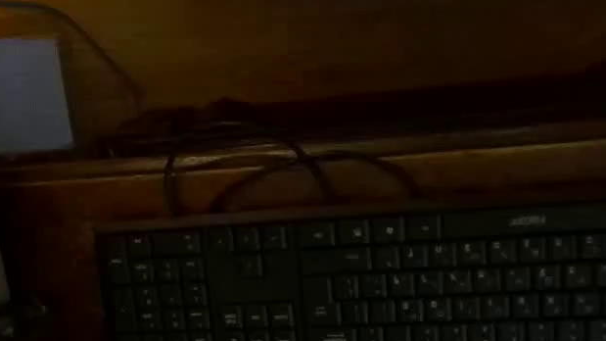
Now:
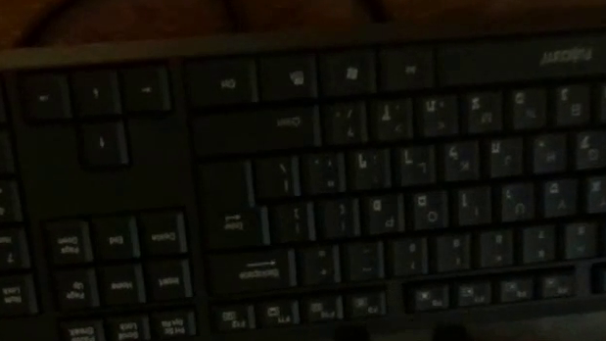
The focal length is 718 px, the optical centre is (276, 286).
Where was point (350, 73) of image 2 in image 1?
[388, 229]
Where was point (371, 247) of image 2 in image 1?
[402, 329]
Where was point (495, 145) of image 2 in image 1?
[481, 273]
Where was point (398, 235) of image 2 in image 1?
[419, 323]
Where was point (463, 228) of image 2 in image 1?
[461, 321]
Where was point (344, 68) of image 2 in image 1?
[384, 227]
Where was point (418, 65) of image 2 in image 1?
[430, 225]
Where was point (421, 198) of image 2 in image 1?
[433, 302]
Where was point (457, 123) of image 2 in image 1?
[456, 260]
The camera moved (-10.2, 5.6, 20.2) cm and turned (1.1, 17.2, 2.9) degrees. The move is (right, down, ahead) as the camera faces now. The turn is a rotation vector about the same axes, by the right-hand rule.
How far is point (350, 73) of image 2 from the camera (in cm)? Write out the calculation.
Match in image 1: (388, 229)
Lens distortion: small
Without the rotation = (388, 229) rotated by (-1.1, -17.2, -2.9) degrees = (168, 243)
Disparity in x = 168 - 350 = -182 px
Pixels from centre = 168 - 276 = -108 px
Depth = (focal length × move right - pixels from centre × move ahead) / disparity = (718 × (-10.2) - (-108) × 20.2) / (-182) = (-7323.6 - (-2181.6)) / (-182) = -5142 / (-182) = 28.3 cm
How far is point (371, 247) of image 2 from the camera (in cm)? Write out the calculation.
Match in image 1: (402, 329)
Lens distortion: small
Without the rotation = (402, 329) rotated by (-1.1, -17.2, -2.9) degrees = (187, 342)
Disparity in x = 187 - 371 = -184 px
Pixels from centre = 187 - 276 = -89 px
Depth = (focal length × move right - pixels from centre × move ahead) / disparity = (718 × (-10.2) - (-89) × 20.2) / (-184) = (-7323.6 - (-1797.8)) / (-184) = -5525.8 / (-184) = 30.0 cm
